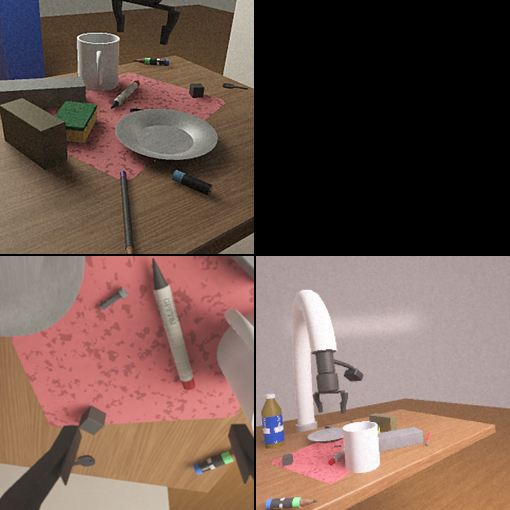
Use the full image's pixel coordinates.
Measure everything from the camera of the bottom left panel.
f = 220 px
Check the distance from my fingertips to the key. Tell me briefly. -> About 25.1 centimeters.
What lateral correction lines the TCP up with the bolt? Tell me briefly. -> Close to 3.5 centimeters left.
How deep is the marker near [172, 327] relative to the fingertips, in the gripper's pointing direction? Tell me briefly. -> Estimated 10.8 centimeters.
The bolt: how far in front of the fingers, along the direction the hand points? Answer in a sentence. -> It's 11.4 centimeters.
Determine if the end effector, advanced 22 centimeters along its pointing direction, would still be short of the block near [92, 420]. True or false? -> false
